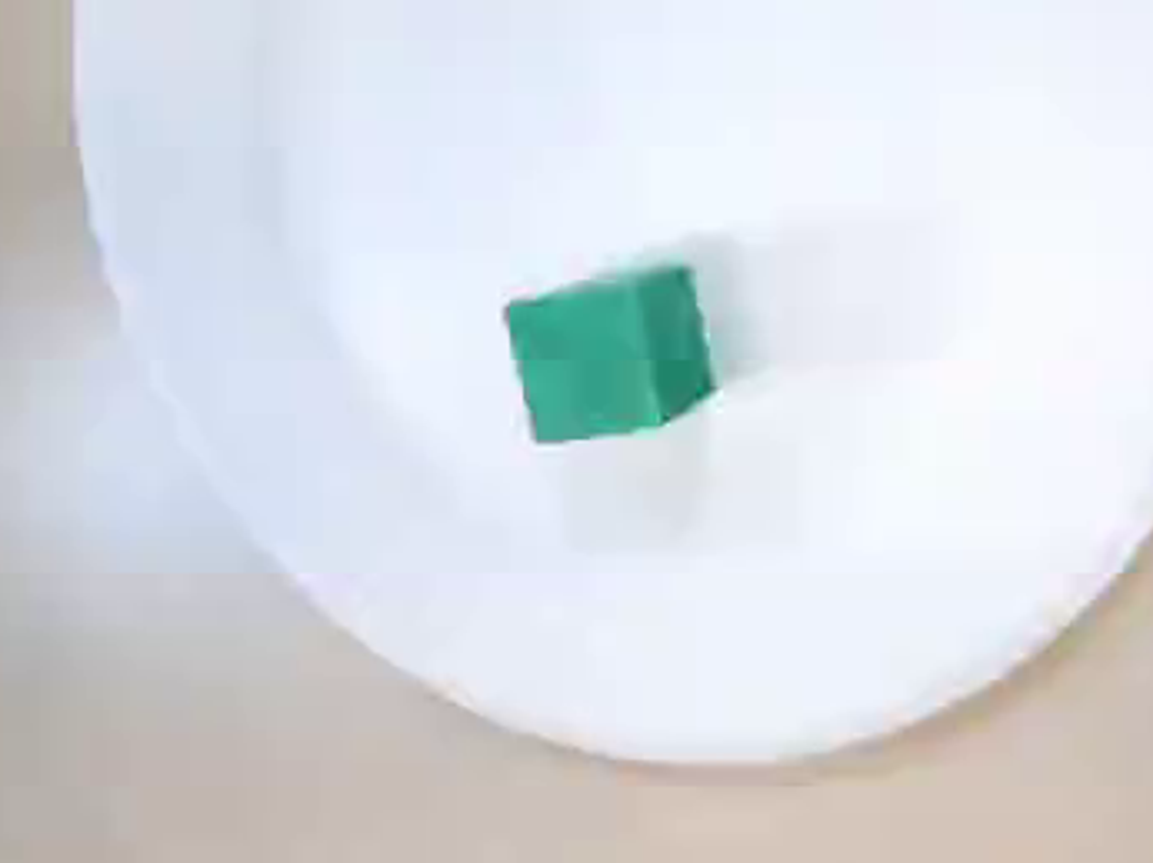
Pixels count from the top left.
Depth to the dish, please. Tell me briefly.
Approximately 16.1 centimetres.

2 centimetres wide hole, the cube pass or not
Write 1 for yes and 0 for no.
0

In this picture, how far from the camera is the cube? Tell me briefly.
The camera is 17.7 centimetres from the cube.

